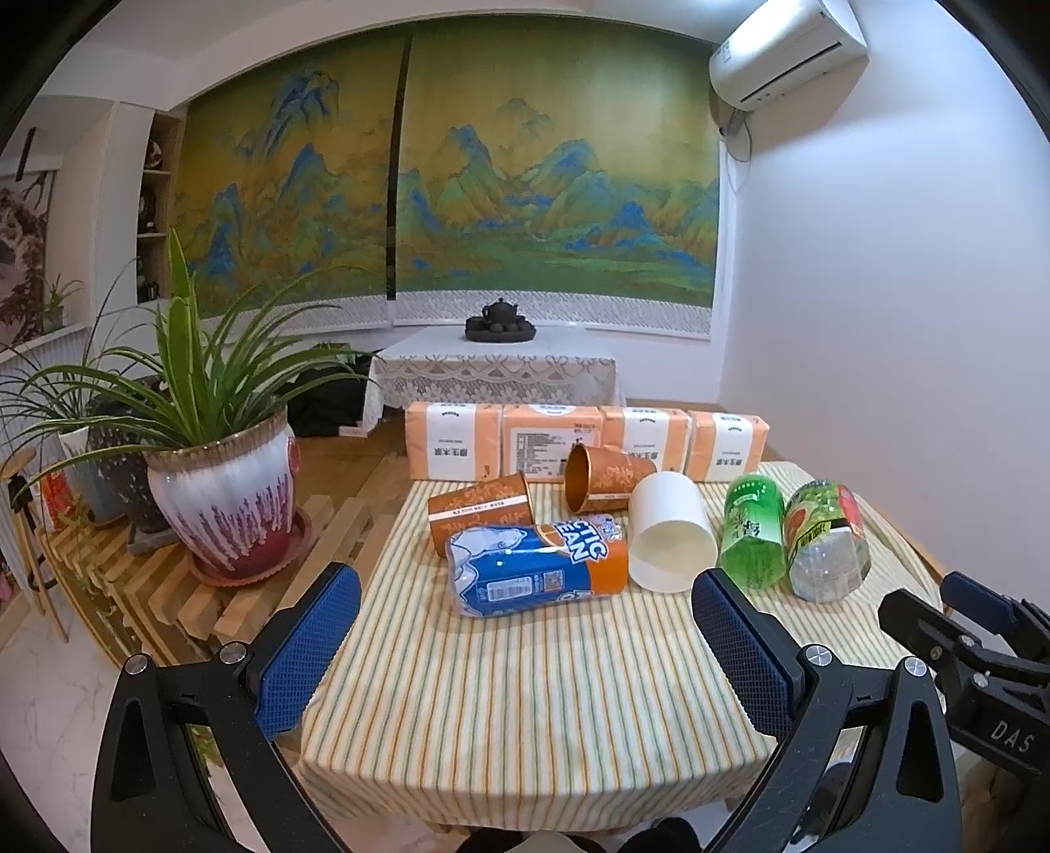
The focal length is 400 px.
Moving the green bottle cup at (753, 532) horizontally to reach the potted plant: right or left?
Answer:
left
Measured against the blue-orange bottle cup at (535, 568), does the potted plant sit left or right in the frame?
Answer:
left
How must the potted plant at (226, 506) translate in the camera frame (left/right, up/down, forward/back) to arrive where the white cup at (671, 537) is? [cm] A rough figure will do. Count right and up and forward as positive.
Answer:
35, -2, 3
